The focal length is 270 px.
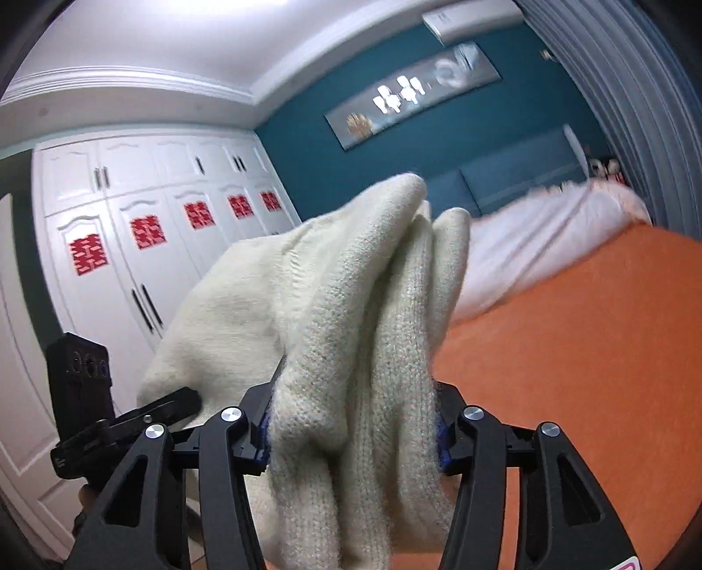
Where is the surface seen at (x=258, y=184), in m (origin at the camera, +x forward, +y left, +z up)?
(2.074, 0.791, 0.939)

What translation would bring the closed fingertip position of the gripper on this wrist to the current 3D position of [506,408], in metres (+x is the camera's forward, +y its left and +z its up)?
(0.360, -0.341, -0.214)

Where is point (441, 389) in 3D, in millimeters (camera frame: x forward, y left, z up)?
(90, -32, -34)

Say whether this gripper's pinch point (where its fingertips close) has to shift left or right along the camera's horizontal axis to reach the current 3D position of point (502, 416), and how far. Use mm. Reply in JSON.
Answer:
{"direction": "right", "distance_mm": 325}

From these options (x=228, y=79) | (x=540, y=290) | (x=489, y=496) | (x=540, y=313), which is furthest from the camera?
(x=228, y=79)

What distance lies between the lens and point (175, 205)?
1.306 metres

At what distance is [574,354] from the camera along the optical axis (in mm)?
490

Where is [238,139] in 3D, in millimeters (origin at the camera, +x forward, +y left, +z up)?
(2043, 1041, 1440)

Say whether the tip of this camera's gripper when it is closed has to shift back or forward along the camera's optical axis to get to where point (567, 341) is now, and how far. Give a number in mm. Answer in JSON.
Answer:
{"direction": "forward", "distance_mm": 418}

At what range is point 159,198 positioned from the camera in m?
1.211

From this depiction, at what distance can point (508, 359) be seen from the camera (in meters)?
0.642

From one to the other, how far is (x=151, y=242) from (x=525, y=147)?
237.7cm

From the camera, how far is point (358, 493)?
0.074 m

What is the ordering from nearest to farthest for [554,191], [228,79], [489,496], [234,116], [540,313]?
[489,496] → [540,313] → [554,191] → [228,79] → [234,116]

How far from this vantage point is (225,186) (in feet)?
5.675

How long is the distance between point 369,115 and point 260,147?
1132 mm

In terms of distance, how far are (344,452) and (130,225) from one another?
1.512m

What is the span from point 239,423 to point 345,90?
8.233 feet

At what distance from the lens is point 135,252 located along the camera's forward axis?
1.004m

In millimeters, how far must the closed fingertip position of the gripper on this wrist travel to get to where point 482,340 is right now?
801

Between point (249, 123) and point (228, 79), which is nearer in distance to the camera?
point (228, 79)

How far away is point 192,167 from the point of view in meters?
1.496

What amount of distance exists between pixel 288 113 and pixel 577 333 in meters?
2.668

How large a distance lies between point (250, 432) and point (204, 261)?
1.567 m

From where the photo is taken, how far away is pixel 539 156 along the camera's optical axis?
1.333m

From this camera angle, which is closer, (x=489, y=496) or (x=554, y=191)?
(x=489, y=496)

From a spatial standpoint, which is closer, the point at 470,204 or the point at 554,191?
the point at 554,191
